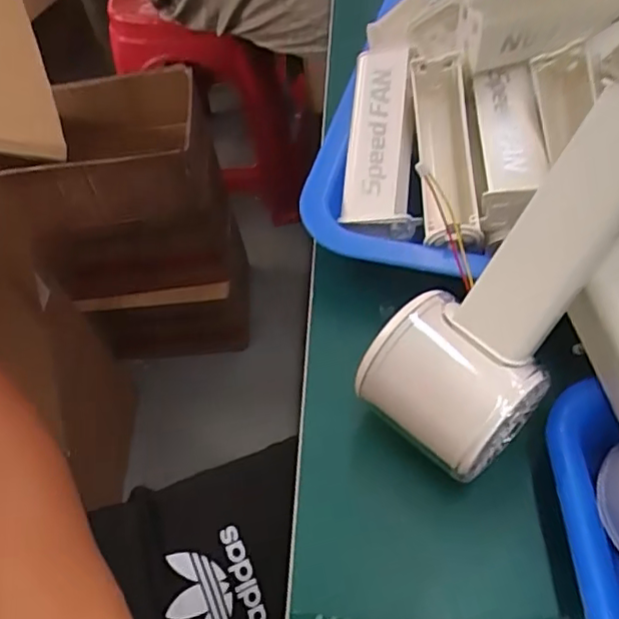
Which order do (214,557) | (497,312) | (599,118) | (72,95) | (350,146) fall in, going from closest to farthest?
(599,118)
(497,312)
(350,146)
(214,557)
(72,95)

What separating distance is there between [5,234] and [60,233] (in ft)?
0.231

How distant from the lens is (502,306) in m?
0.232

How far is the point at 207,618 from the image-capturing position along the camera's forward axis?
0.396 metres

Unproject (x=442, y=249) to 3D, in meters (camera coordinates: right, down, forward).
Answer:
(0.063, -0.028, 0.293)

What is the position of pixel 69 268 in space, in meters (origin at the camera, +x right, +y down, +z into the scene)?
(-0.366, -0.062, 0.943)

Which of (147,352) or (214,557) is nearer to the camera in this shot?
(214,557)

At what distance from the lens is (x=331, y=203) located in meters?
0.319

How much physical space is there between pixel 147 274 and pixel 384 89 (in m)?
0.724

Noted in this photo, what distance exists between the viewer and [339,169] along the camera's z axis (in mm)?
327

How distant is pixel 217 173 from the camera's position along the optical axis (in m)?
1.159

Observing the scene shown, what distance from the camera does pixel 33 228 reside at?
2.838ft

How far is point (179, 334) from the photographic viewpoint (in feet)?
3.480

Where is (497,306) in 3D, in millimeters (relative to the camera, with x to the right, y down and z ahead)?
(71, -1, 233)

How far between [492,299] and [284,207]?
3.579 feet

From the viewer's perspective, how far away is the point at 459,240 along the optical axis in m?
0.291

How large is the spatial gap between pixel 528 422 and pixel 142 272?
0.803 m

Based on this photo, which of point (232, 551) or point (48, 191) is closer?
point (232, 551)

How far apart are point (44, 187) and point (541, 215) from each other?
2.427 ft

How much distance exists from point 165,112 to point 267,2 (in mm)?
234

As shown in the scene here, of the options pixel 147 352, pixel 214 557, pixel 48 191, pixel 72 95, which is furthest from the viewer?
pixel 147 352

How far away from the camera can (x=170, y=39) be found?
93.0 centimetres

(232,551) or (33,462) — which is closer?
(33,462)
